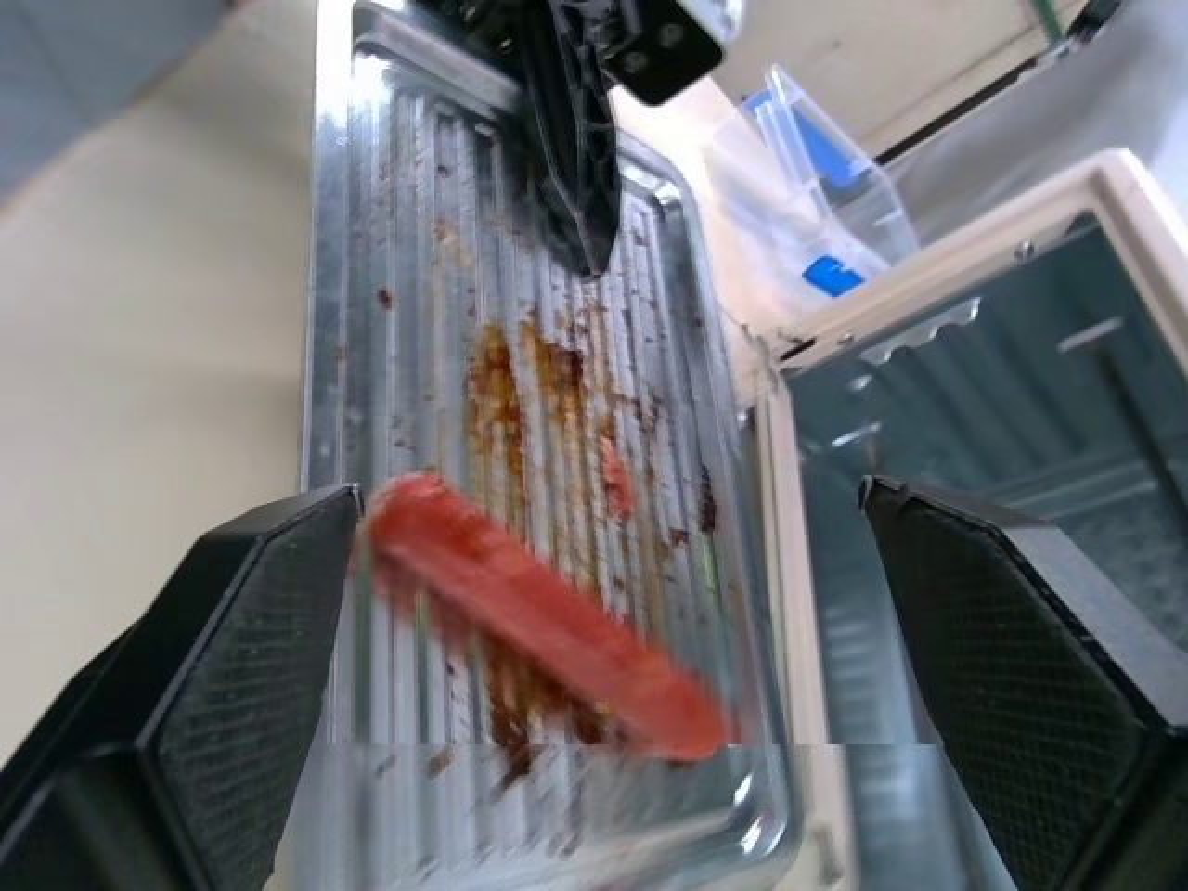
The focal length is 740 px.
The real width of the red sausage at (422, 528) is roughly 18mm.
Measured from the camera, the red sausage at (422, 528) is 145mm away.
